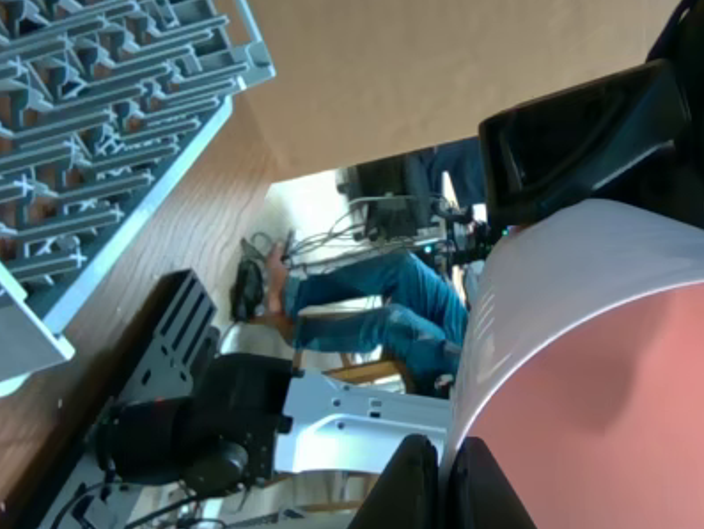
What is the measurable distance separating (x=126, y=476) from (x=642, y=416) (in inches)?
17.69

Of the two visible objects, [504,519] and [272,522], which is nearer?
[504,519]

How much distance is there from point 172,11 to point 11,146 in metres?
0.31

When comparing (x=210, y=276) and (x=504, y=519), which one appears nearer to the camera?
(x=504, y=519)

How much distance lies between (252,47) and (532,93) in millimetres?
394

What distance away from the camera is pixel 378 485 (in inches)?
2.96

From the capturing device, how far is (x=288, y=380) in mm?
452

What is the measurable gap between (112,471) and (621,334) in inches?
17.91

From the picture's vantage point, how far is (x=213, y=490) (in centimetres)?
45.0

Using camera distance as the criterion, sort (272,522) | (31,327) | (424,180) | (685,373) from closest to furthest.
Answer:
(685,373) → (31,327) → (272,522) → (424,180)

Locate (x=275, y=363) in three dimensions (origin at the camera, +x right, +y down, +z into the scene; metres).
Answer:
(-0.057, 0.076, 0.461)

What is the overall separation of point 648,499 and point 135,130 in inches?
22.52

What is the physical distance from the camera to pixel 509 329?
0.08 metres

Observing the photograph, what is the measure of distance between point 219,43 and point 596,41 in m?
0.50

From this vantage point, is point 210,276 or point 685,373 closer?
point 685,373

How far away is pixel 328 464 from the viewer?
0.44 metres

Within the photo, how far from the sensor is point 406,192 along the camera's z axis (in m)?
3.25

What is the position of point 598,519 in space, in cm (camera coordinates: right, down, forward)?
(5.3, 5.5, 11.7)

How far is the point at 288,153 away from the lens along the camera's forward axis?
935 mm

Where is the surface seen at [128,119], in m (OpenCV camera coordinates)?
(-0.215, -0.141, 0.599)

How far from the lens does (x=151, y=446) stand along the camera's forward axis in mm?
460

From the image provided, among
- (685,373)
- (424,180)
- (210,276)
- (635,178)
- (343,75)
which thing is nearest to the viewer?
(685,373)

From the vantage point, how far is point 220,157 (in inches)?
30.78
